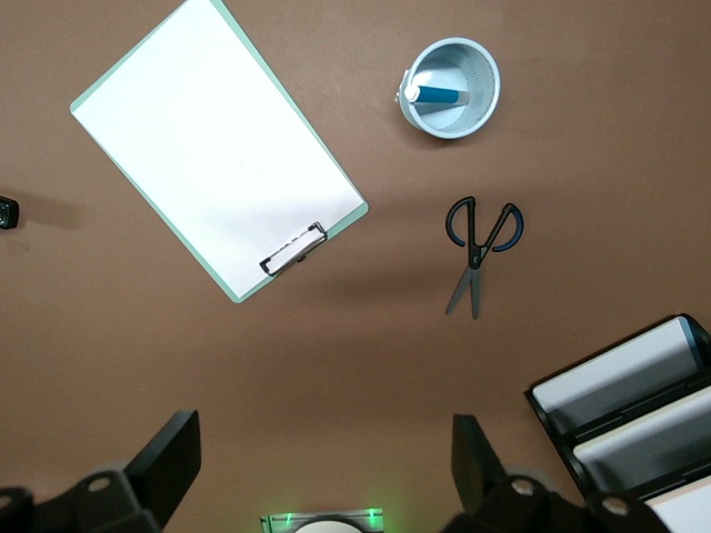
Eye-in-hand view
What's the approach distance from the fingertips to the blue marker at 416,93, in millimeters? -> 251
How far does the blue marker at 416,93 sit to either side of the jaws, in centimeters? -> right: 6.6
